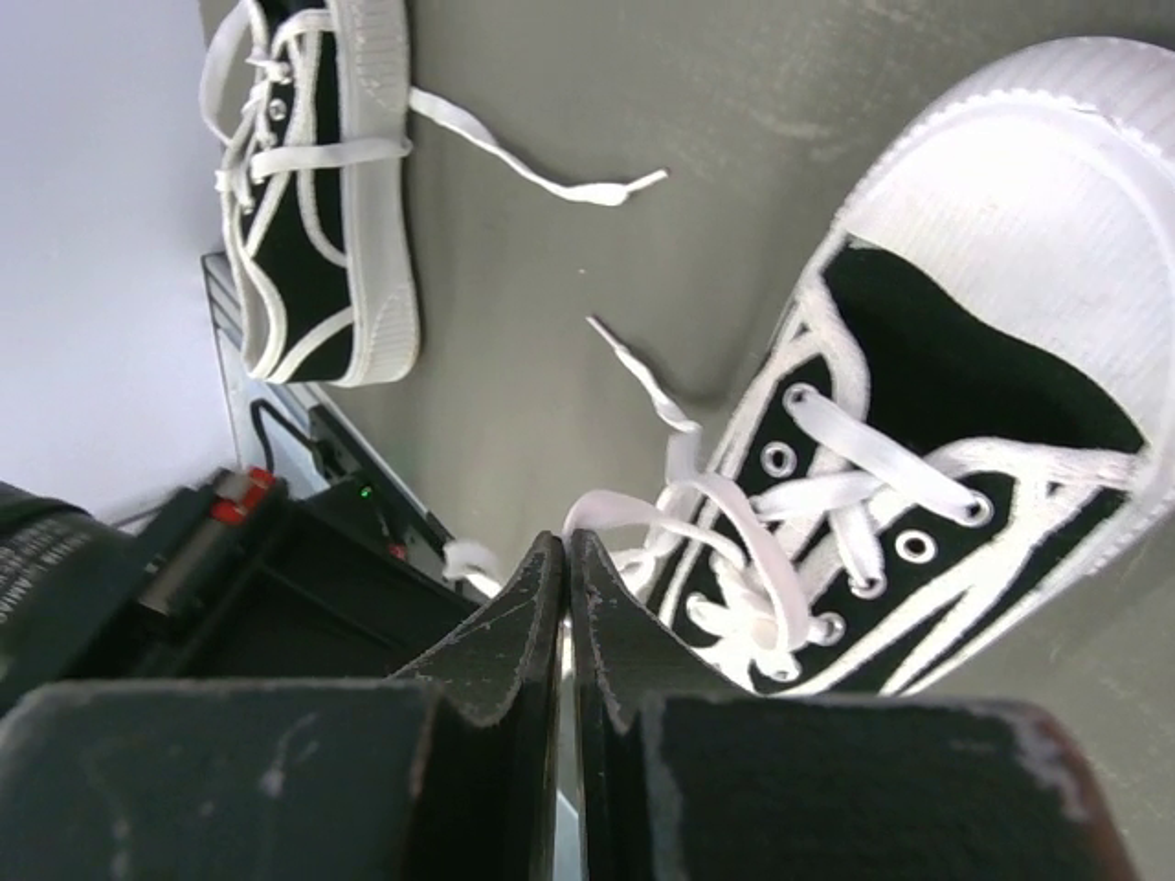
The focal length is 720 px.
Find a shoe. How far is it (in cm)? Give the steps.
Position in the image: (948, 445)
Endpoints: (830, 231), (1066, 588)
Size in pixels = sqrt((1066 - 830)^2 + (588 - 231)^2) = 428 px
Physical size: about 9.8 cm
Depth = focal length * physical size / size in pixels = 720 * 9.8 / 428 = 16.5 cm
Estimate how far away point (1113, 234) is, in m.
0.128
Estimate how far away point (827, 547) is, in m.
0.176
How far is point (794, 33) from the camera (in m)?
0.193
